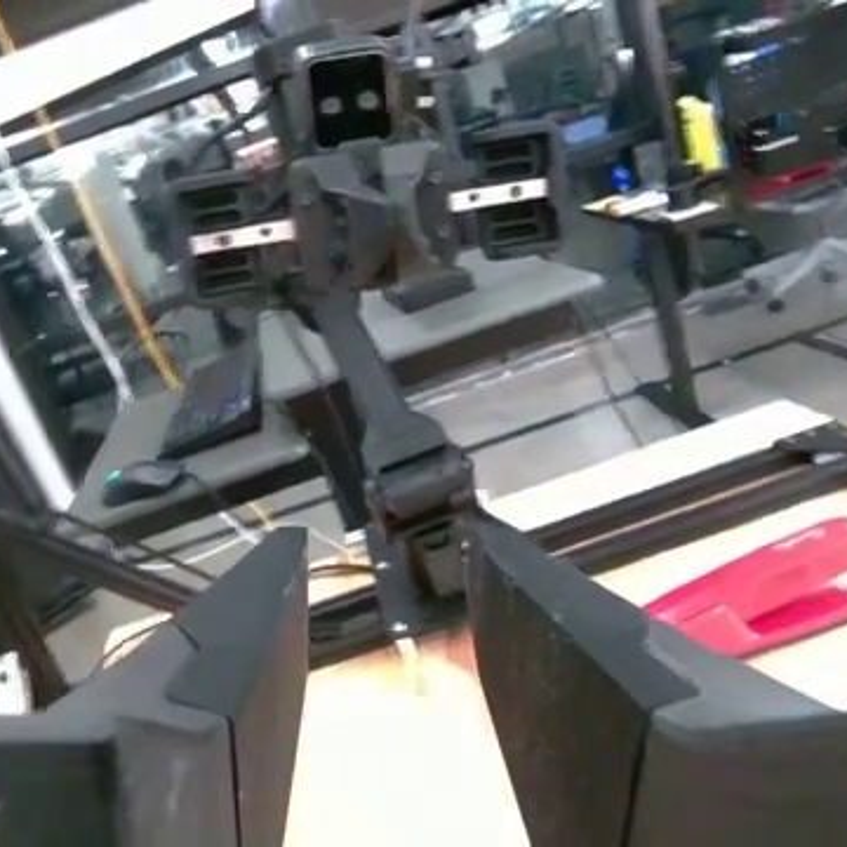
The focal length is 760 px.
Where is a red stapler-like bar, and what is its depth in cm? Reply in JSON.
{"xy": [798, 587], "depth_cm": 49.3}
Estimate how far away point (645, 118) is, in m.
3.326
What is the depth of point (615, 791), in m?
0.063
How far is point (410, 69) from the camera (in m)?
0.369
